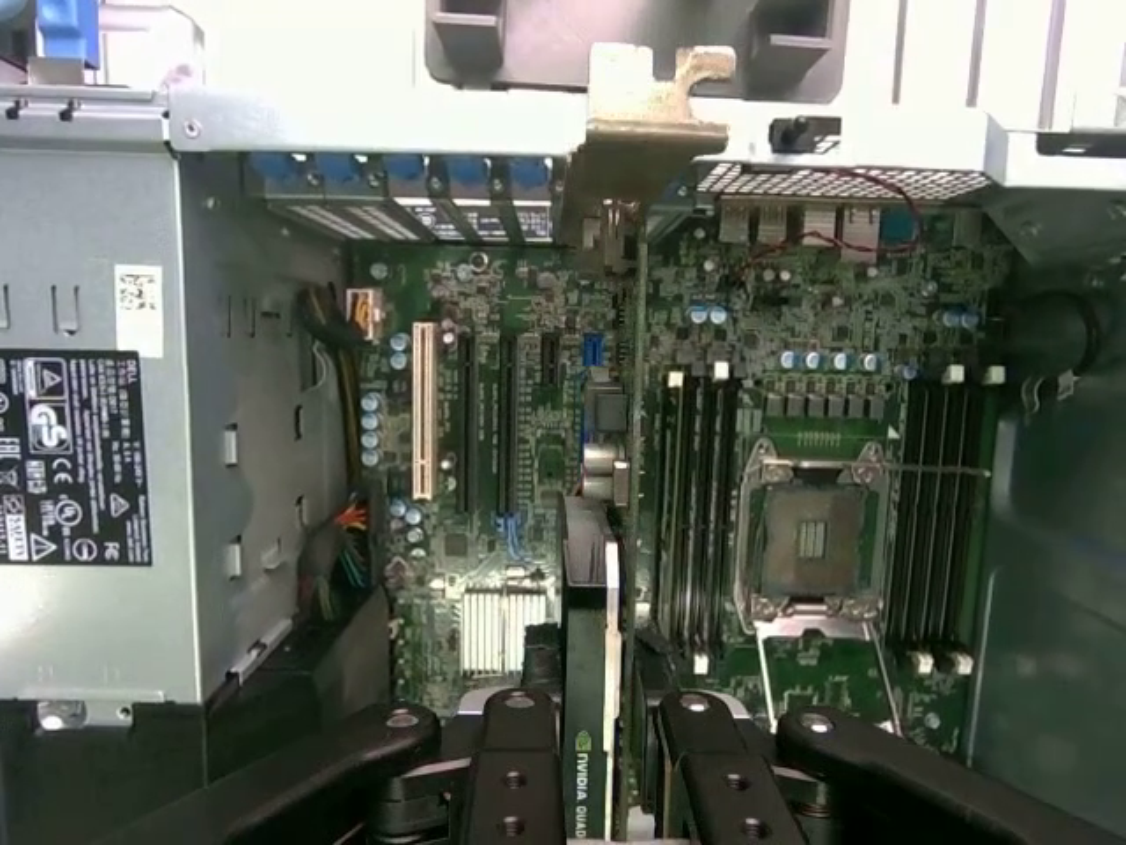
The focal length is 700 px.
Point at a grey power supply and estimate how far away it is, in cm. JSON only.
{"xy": [90, 456], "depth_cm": 20.1}
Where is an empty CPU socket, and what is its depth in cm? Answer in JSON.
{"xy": [811, 537], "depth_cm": 35.6}
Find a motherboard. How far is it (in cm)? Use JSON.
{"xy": [530, 335], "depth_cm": 34.3}
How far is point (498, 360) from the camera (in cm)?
34.4
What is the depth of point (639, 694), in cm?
12.1
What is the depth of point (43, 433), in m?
0.200
